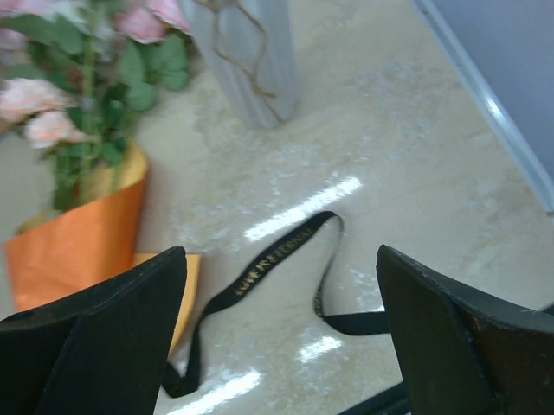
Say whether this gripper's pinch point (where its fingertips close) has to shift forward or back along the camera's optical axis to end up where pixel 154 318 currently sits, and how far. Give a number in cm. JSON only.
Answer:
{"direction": "back", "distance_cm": 3.8}

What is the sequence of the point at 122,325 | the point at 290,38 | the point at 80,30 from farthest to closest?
the point at 80,30, the point at 290,38, the point at 122,325

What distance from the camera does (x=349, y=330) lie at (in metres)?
0.377

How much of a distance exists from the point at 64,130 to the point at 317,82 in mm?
299

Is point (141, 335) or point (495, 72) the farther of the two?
point (495, 72)

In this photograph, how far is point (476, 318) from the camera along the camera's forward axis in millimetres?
72

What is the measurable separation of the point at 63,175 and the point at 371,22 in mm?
417

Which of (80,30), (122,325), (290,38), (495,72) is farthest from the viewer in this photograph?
(495,72)

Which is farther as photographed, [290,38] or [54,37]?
[54,37]

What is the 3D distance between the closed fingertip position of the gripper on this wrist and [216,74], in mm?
212

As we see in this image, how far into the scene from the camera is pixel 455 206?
0.385 metres

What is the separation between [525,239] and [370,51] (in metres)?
0.283

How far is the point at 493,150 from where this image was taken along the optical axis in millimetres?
389

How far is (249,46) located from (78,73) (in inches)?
10.27

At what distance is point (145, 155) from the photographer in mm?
425

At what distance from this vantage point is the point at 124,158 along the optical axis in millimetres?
422

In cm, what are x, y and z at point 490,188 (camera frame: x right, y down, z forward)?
(23.5, -2.7, 38.3)

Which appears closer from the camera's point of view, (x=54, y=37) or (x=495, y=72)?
(x=54, y=37)

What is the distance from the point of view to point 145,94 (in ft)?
1.337

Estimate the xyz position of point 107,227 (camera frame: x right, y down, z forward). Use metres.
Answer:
(-0.181, 0.015, 0.347)

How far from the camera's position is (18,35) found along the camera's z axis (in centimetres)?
40.6

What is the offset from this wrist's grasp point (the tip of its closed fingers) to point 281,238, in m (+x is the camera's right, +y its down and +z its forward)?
(-0.001, 0.011, 0.242)

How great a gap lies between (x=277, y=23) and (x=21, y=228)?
15.89 inches

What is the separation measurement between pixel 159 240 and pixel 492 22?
1.521 feet

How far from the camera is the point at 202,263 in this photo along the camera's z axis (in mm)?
403

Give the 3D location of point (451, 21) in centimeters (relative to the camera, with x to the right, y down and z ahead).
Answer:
(21.5, -24.6, 43.2)

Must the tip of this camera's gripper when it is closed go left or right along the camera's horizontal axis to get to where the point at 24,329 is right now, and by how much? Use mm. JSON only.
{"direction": "left", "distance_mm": 43}
